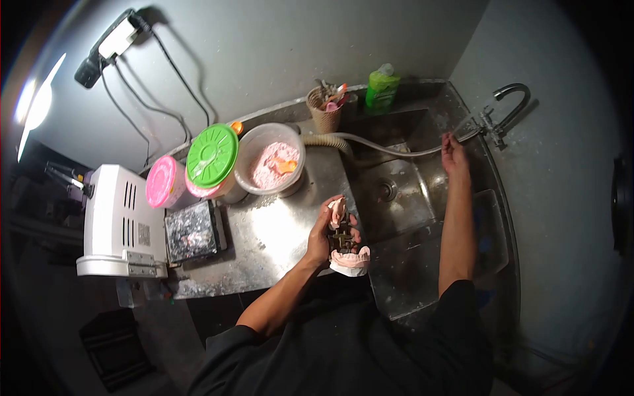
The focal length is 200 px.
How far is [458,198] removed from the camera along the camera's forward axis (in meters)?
0.383

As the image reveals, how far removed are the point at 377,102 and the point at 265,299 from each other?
0.624 meters

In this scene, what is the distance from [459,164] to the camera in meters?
0.398

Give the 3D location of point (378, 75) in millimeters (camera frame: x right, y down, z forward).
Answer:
(165, -352, 451)

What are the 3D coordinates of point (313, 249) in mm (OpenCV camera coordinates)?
(-8, 83, 377)

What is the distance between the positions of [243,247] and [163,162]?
0.367m

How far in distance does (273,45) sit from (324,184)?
16.54 inches

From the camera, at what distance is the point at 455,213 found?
37.8 centimetres

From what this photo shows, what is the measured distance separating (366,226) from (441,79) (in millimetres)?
673

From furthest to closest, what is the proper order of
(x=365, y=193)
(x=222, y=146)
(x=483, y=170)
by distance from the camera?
(x=365, y=193), (x=483, y=170), (x=222, y=146)

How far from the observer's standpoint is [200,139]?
0.456m

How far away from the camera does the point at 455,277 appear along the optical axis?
13.25 inches

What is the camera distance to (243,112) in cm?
55.0

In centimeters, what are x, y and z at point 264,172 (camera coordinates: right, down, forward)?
(-13.3, -8.2, 49.5)

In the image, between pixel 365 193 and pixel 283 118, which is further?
pixel 365 193

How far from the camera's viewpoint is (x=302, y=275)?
0.382 meters

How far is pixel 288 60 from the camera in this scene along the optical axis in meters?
0.406

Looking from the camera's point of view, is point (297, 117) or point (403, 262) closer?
point (403, 262)

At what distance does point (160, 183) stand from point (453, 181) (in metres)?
0.777

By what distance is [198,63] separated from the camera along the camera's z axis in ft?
1.045

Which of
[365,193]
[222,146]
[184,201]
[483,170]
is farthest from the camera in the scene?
[365,193]

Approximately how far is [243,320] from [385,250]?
0.415 metres

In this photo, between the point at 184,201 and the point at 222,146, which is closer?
the point at 222,146
